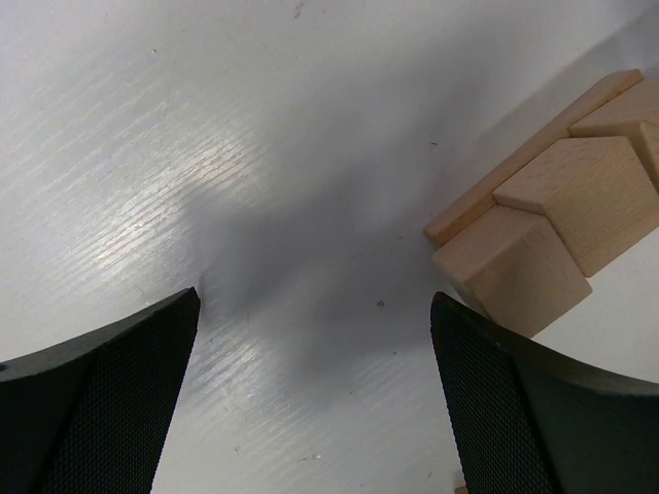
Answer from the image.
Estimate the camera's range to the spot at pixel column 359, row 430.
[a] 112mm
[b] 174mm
[b] 174mm
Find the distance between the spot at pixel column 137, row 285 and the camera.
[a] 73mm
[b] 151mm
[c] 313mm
[b] 151mm
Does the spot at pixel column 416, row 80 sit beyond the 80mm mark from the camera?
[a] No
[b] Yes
[b] Yes
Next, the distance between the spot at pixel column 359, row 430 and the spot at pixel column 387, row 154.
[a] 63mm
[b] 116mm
[b] 116mm
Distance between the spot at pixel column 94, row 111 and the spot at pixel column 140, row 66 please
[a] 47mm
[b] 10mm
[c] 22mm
[c] 22mm
